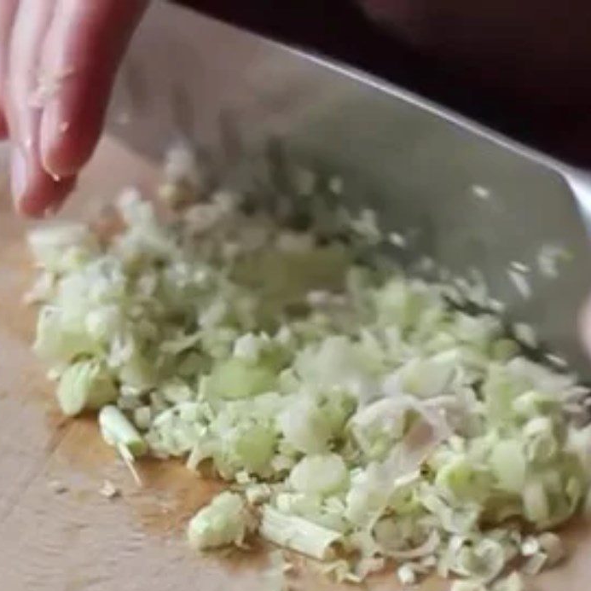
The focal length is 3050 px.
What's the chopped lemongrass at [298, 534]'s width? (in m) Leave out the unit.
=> 0.007
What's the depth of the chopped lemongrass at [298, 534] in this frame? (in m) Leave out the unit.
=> 0.633
